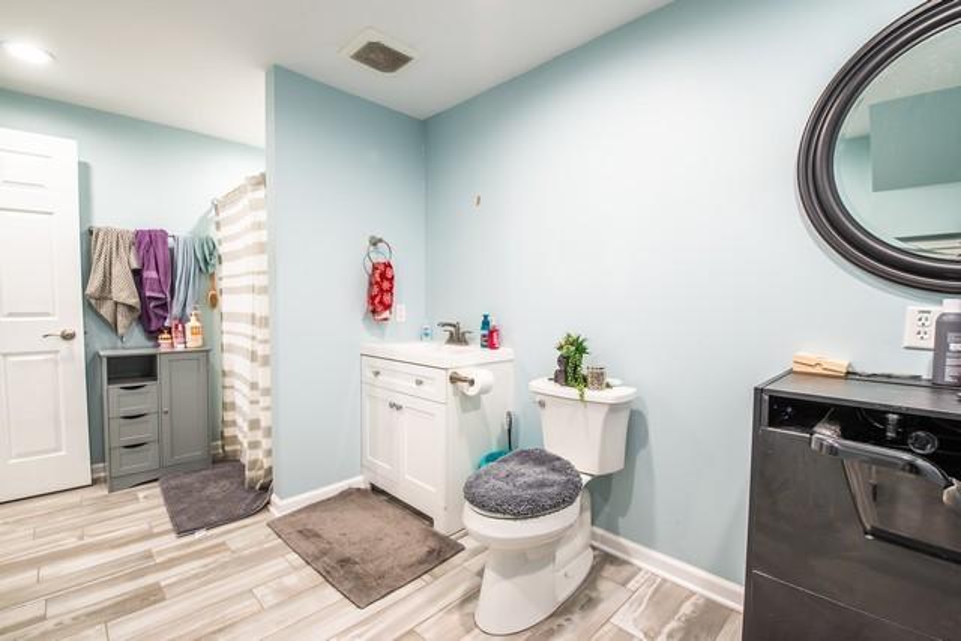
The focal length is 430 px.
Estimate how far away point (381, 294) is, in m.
2.562
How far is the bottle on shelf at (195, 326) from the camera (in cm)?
295.1
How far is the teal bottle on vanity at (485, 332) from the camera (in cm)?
242.2
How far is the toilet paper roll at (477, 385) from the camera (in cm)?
202.0
